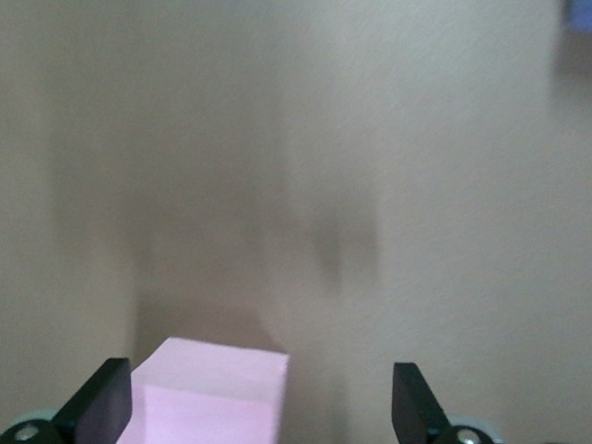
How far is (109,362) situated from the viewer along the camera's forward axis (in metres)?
0.143

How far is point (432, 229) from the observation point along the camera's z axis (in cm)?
22.1

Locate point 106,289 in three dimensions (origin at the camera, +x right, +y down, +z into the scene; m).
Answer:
(-0.100, 0.035, 0.233)

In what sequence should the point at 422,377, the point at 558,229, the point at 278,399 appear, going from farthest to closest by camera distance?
the point at 558,229 > the point at 278,399 > the point at 422,377

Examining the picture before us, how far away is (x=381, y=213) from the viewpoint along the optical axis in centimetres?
22.2

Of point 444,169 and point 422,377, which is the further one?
point 444,169

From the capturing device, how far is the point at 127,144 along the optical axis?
0.751ft

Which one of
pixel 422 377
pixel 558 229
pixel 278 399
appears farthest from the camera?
pixel 558 229

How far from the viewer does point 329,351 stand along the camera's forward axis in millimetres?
226

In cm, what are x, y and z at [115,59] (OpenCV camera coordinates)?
(-9.4, -8.5, 22.8)

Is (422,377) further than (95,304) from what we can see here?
No

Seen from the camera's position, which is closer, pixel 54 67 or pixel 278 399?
pixel 278 399

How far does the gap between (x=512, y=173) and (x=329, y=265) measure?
10.0cm

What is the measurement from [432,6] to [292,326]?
0.568 feet

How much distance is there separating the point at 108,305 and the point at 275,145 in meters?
0.121

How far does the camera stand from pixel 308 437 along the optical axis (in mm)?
227

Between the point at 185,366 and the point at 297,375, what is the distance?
63 millimetres

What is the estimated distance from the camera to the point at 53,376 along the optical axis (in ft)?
0.776

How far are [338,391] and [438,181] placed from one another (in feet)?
0.383

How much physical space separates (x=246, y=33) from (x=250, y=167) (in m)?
0.067

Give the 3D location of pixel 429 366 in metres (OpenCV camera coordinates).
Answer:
(0.066, 0.072, 0.223)

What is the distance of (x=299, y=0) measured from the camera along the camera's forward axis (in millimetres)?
221

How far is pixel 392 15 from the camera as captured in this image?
0.218 m
